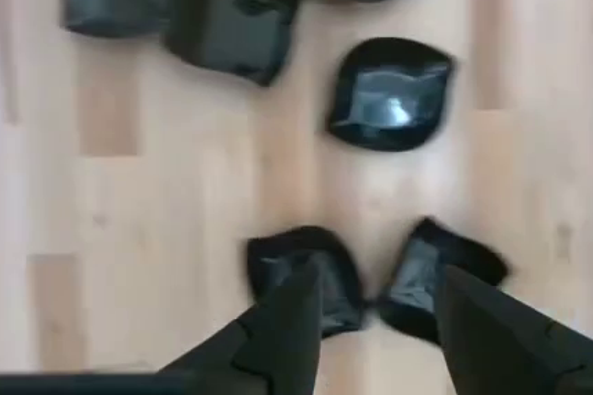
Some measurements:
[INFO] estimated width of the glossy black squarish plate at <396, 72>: 87 millimeters
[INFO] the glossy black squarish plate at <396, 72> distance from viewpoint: 342 millimeters
